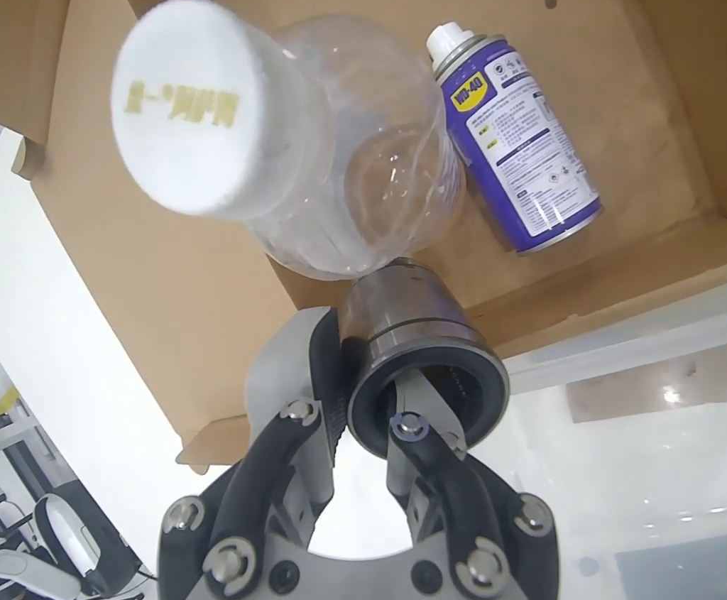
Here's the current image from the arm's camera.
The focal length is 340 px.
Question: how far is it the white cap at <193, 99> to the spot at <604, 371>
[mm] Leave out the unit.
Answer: 142

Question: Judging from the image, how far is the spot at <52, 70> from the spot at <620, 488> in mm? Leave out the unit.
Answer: 509

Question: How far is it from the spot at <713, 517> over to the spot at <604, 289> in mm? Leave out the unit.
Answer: 201

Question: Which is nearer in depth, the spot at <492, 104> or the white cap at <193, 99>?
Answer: white cap at <193, 99>

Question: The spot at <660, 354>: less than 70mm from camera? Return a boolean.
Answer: false

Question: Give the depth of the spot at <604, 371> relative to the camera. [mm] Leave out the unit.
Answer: 119

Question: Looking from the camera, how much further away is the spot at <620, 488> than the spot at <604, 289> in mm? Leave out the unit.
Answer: 59

